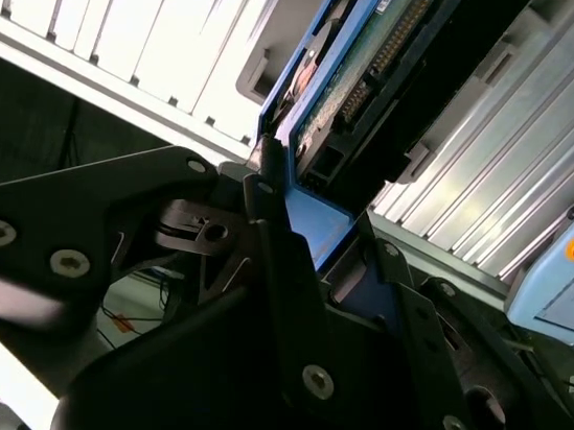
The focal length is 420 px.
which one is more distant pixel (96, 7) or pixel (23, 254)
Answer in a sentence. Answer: Of pixel (96, 7) and pixel (23, 254), the more distant from the viewpoint is pixel (96, 7).
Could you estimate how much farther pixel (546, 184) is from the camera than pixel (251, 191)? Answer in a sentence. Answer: Pixel (546, 184) is more remote from the camera than pixel (251, 191) by 34.3 cm.
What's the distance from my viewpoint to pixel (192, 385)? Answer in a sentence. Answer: The photo places pixel (192, 385) at a depth of 6.2 cm.
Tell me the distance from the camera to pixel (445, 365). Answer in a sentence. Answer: From where the picture was taken, pixel (445, 365) is about 8.5 cm away.
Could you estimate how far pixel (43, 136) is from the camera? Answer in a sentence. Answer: The depth of pixel (43, 136) is 122.9 cm.
